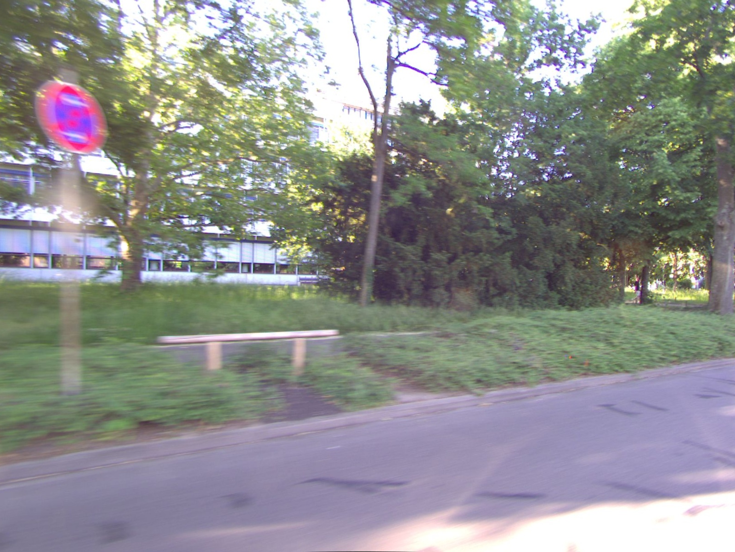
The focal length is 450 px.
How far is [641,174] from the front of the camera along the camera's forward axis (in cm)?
1814

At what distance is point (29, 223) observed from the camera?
3618 cm

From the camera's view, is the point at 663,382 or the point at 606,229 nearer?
the point at 663,382

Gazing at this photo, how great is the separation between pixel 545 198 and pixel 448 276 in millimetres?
4839

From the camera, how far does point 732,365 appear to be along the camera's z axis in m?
8.75

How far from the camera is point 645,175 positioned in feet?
56.2

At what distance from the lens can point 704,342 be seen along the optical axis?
9438 mm

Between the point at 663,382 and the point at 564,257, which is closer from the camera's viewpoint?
the point at 663,382

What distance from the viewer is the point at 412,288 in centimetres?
1406

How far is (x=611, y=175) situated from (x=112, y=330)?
1674 centimetres

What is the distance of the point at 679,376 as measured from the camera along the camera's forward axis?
7.48m

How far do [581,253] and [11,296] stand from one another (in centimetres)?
1996

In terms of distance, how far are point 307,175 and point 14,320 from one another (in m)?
8.69

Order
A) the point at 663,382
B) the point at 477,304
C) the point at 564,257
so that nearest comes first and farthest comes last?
the point at 663,382
the point at 477,304
the point at 564,257

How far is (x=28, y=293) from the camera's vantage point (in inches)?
537

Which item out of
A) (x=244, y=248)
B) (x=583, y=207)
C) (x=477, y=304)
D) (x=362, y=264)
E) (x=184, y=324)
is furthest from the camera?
(x=244, y=248)

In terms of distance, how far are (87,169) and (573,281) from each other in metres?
16.8

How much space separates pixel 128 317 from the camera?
956cm

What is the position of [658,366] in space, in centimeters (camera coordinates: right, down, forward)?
(536, 160, 833)

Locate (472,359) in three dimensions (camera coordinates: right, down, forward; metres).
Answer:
(1.61, 1.22, 6.93)

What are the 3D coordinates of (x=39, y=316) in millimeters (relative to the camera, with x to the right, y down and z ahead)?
(-7133, 842, 9793)

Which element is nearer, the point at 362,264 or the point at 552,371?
the point at 552,371

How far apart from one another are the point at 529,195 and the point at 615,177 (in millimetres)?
3337
